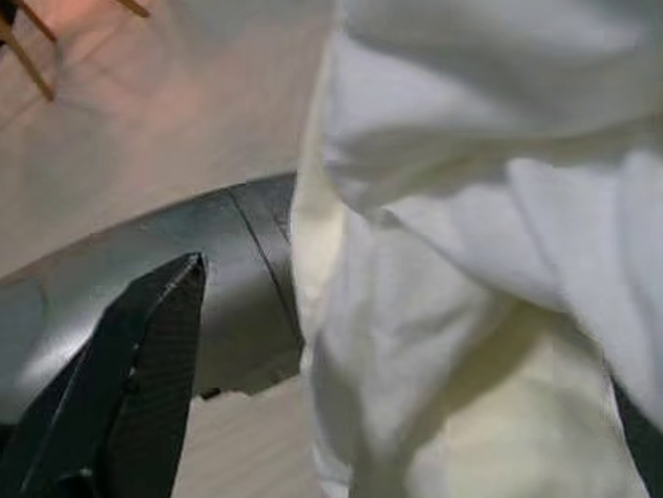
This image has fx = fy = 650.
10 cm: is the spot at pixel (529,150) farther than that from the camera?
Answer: no
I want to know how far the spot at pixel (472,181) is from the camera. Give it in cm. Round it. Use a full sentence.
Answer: The depth of the spot at pixel (472,181) is 8 cm.
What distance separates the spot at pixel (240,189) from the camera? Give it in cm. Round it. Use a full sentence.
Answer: Seen from the camera, the spot at pixel (240,189) lies at a depth of 27 cm.
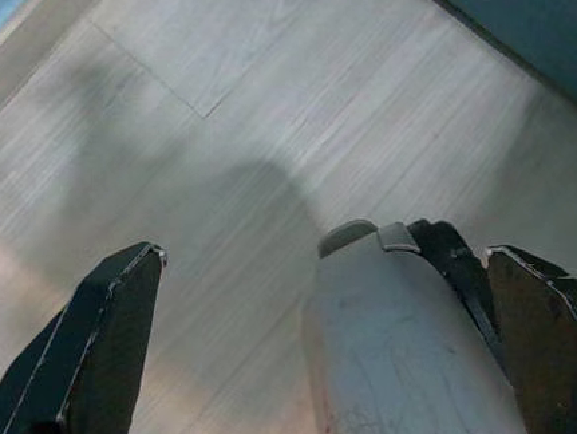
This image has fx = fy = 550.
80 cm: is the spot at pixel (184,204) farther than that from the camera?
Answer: no
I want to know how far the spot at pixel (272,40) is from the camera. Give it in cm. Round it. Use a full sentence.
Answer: The depth of the spot at pixel (272,40) is 57 cm.
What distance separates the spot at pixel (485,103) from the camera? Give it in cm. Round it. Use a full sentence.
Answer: Seen from the camera, the spot at pixel (485,103) lies at a depth of 56 cm.
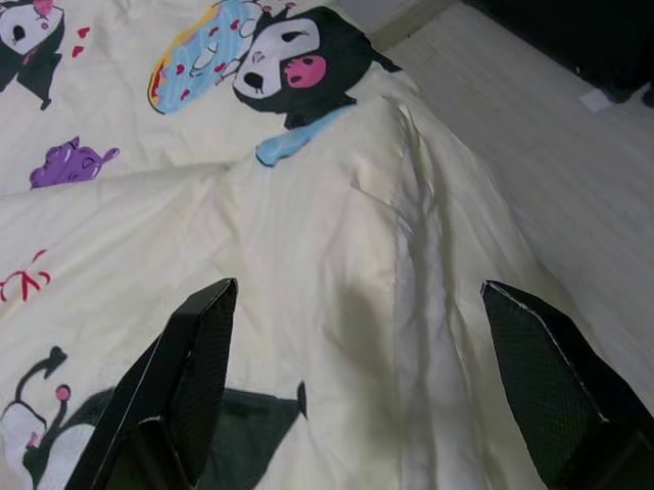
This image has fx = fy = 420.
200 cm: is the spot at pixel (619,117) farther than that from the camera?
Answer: no
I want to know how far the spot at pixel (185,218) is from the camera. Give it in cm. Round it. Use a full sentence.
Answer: The depth of the spot at pixel (185,218) is 37 cm.
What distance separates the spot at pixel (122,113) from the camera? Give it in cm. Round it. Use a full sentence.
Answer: Seen from the camera, the spot at pixel (122,113) lies at a depth of 47 cm.
